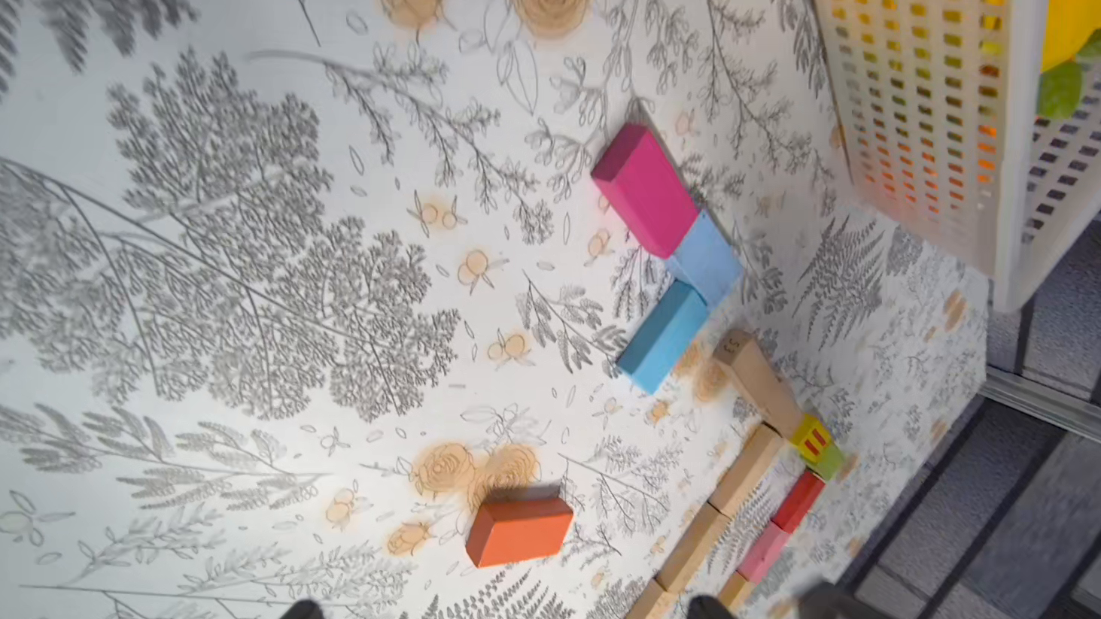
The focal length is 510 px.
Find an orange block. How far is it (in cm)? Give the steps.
Position in the image: (518, 531)
Endpoints: (517, 501), (522, 560)
Span in the image = sqrt((522 - 517)^2 + (560 - 501)^2) = 59 px
Real span ≈ 3.4 cm
Depth = focal length * real span / span in the image = 510 * 3.4 / 59 = 29.4 cm
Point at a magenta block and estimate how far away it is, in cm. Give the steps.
Position in the image: (638, 180)
Endpoints: (617, 212), (676, 170)
Span in the image = sqrt((676 - 617)^2 + (212 - 170)^2) = 72 px
Real span ≈ 3.3 cm
Depth = focal length * real span / span in the image = 510 * 3.3 / 72 = 23.4 cm
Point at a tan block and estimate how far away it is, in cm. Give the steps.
Position in the image: (754, 462)
Endpoints: (719, 510), (774, 432)
Span in the image = sqrt((774 - 719)^2 + (510 - 432)^2) = 95 px
Real span ≈ 7.5 cm
Depth = focal length * real span / span in the image = 510 * 7.5 / 95 = 40.3 cm
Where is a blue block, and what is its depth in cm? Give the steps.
Position in the image: (664, 337)
Endpoints: (632, 380), (697, 292)
Span in the image = sqrt((697 - 632)^2 + (380 - 292)^2) = 109 px
Real span ≈ 5.9 cm
Depth = focal length * real span / span in the image = 510 * 5.9 / 109 = 27.6 cm
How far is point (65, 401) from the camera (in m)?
0.157
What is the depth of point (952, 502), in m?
0.784
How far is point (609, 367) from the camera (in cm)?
28.9
